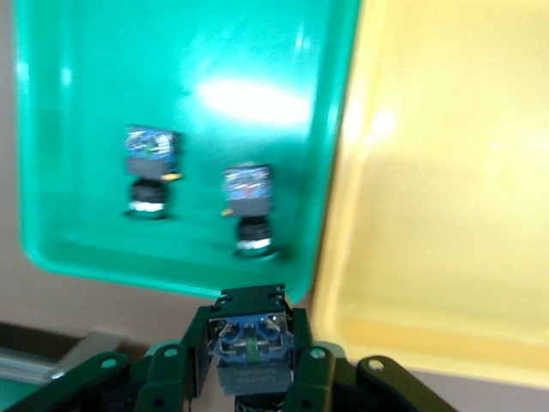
Query: Estimate the camera's range to the spot at (x=412, y=320). [metres] Round it. Return JSON.
Result: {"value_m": 0.30}
Query: In terms of distance from the camera, does the spot at (x=56, y=160) exceed the spot at (x=337, y=81)? Return JSON.
Result: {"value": true}
Query: Less than 0.17 m between the lens and the spot at (x=45, y=150)? Return JSON.
Result: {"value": false}
Query: What's the camera's distance to the spot at (x=478, y=27) (metres)? Round it. Return JSON.
Result: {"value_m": 0.25}
Query: Given 0.53 m, is the spot at (x=145, y=69) nearer the camera than that? Return JSON.
Result: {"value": true}
